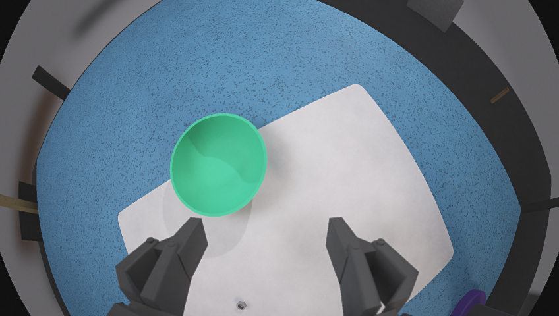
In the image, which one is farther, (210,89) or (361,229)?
(210,89)

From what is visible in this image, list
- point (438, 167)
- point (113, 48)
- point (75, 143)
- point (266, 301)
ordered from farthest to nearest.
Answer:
1. point (113, 48)
2. point (75, 143)
3. point (438, 167)
4. point (266, 301)

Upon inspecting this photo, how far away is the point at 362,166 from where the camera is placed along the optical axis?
0.611ft

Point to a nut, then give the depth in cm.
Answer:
(241,307), 14.9 cm

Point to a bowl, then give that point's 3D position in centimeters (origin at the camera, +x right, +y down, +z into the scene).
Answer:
(218, 164), at (-6.7, 0.8, 19.3)

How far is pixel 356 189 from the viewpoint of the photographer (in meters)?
0.180

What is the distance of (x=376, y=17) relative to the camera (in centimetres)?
150.2

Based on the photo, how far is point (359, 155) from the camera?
0.190 metres

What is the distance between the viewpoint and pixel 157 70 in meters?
0.258

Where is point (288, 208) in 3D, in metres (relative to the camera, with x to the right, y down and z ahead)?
(0.009, 0.051, 0.180)

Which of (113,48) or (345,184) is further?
(113,48)

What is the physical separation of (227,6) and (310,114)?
340 millimetres

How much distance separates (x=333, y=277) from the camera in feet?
0.512

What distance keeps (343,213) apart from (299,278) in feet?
0.268

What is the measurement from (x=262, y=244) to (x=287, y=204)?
0.160 feet

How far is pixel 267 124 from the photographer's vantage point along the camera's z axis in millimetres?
207

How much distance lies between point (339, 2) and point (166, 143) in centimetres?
250.4

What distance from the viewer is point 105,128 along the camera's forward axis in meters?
0.236

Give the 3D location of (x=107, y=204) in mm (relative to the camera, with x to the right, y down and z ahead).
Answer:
(-275, 74, 194)
